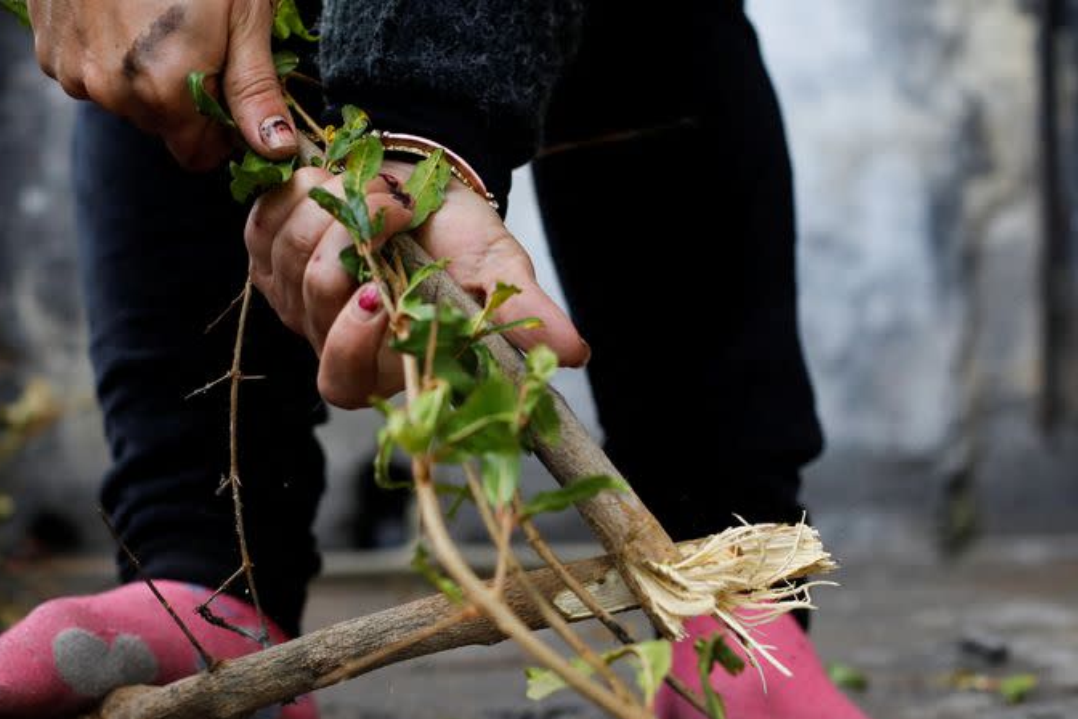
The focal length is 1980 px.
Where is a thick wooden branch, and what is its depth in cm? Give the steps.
Pixel: (573, 437)
Endpoints: (308, 138), (660, 625)
Span in the image = sqrt((660 - 308)^2 + (625 - 138)^2) = 601 px
Physical span: about 25.8 cm
Depth = focal length * physical span / span in the image = 1980 * 25.8 / 601 = 85.0 cm
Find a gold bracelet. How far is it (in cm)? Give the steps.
Pixel: (451, 156)
Endpoints: (382, 130), (498, 201)
Span in the image = sqrt((498 - 382)^2 + (201 - 130)^2) = 136 px
Physical span: about 6.5 cm
Depth = focal length * physical span / span in the image = 1980 * 6.5 / 136 = 94.6 cm
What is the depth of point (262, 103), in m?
0.936
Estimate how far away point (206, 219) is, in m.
1.167
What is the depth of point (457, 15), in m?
0.965
